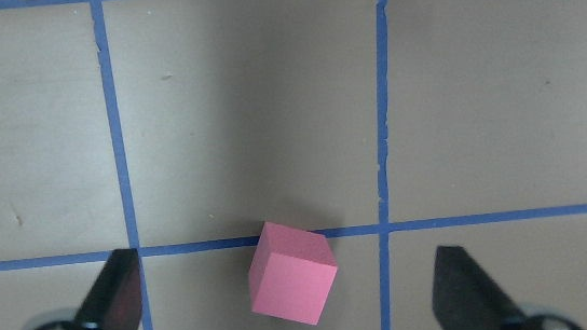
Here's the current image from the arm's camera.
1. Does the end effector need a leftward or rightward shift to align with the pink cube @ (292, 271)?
Right.
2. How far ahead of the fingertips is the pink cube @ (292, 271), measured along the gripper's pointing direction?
About 24.5 cm.
